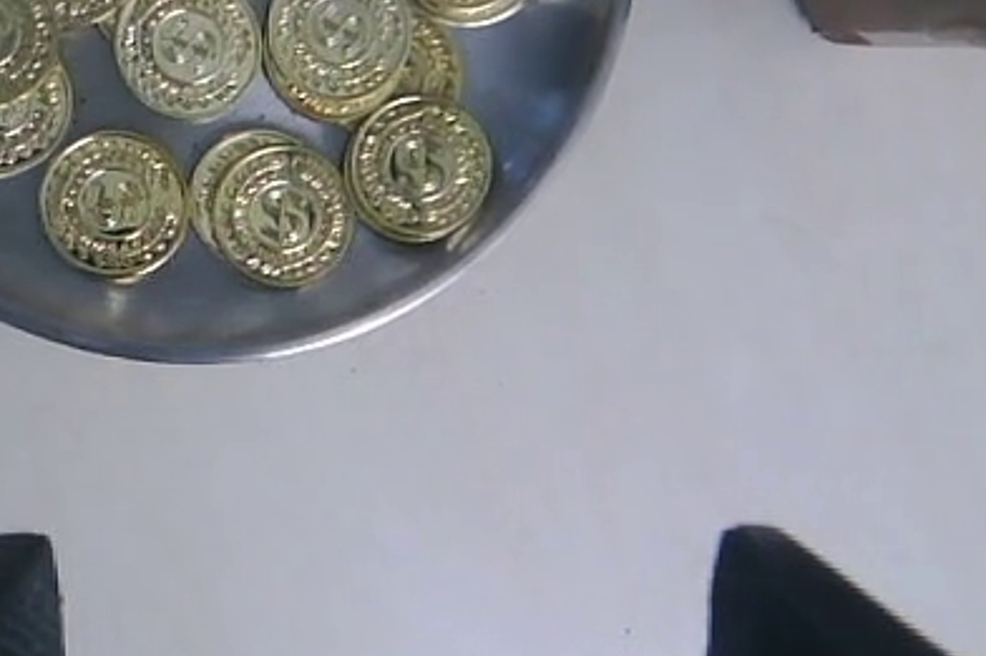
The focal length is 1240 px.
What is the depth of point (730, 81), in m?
0.318
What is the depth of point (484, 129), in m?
0.303
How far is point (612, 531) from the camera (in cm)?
33.2
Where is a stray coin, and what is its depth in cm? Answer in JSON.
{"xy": [114, 207], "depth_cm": 29.0}
